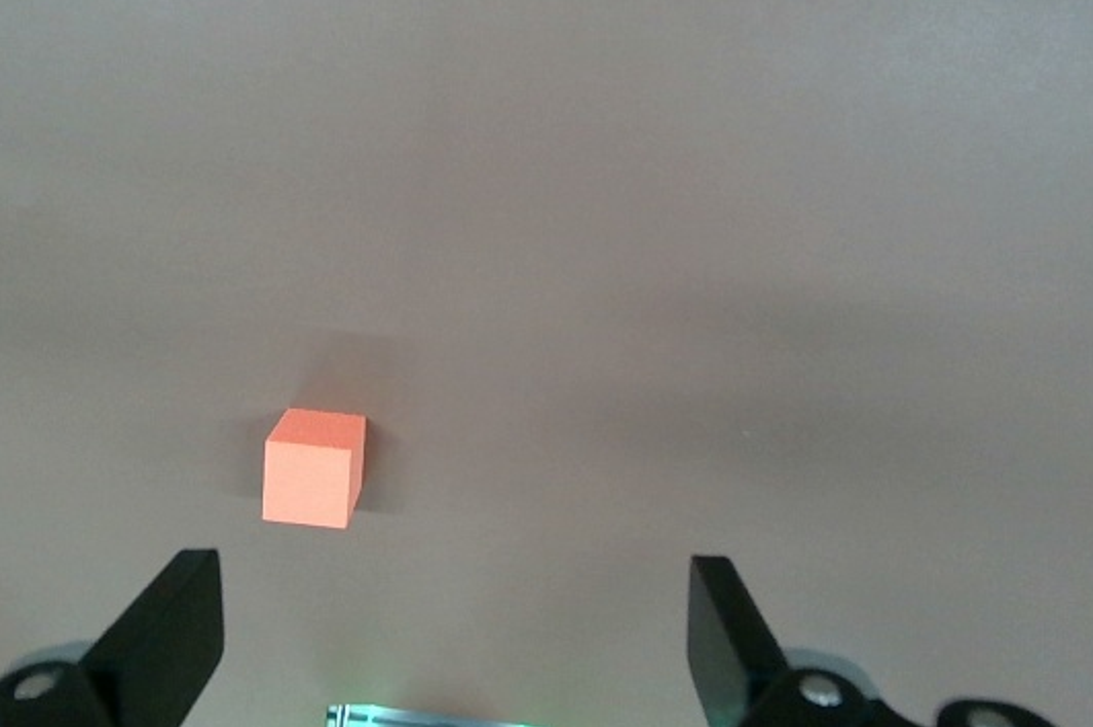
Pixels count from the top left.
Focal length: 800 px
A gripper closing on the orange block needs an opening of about 6.6 centimetres.
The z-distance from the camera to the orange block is 55.9 centimetres.
